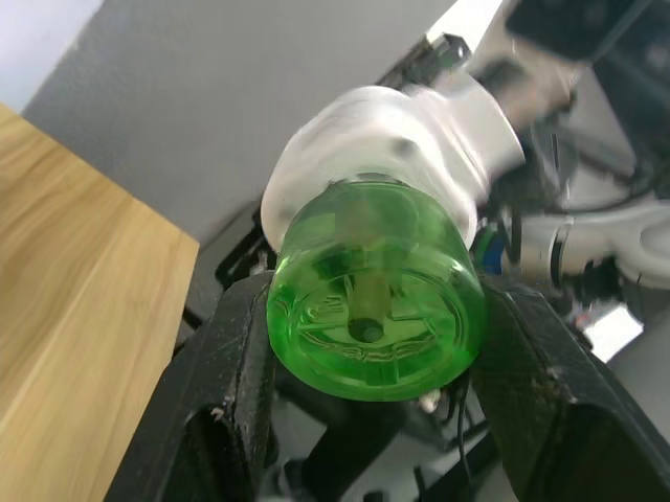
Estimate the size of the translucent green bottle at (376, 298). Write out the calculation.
Real size ≈ 4.6 cm
Edges: (376, 182), (376, 400)
Size in pixels = 400 − 182 = 218 px
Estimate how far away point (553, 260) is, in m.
0.317
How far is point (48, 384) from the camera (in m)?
0.284
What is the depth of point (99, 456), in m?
0.276
